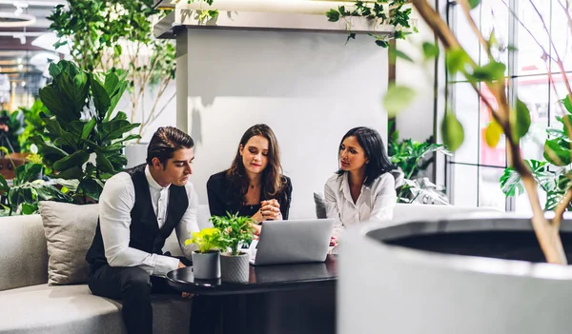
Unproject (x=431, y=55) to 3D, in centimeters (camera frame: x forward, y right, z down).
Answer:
(51, 10, -8)

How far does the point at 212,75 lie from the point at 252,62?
1.03 feet

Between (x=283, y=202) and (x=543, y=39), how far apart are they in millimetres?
3076

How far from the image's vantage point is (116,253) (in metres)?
3.60

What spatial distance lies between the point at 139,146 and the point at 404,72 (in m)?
2.84

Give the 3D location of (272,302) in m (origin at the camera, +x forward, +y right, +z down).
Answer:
(3.44, -0.07, 0.65)

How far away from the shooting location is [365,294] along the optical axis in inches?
20.6

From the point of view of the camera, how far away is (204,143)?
4.91m

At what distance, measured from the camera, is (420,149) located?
639 centimetres

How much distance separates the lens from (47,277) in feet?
13.4

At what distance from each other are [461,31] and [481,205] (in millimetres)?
1698

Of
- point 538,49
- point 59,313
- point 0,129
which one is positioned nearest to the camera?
point 59,313

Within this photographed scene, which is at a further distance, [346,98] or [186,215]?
[346,98]

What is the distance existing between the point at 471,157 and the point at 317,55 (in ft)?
7.67

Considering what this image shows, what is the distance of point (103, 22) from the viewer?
659 centimetres

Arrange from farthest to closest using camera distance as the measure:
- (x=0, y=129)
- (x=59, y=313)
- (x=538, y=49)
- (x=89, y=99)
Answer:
1. (x=0, y=129)
2. (x=538, y=49)
3. (x=89, y=99)
4. (x=59, y=313)

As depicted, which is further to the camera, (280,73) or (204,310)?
(280,73)

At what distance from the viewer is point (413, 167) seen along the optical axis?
6.39 metres

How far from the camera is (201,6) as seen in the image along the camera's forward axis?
4.67 meters

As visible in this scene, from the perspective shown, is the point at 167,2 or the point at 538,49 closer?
the point at 167,2

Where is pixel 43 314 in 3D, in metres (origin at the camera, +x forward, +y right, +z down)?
(3.40, -1.16, 0.71)

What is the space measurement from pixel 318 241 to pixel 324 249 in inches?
3.7

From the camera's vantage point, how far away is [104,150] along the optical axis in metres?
4.54
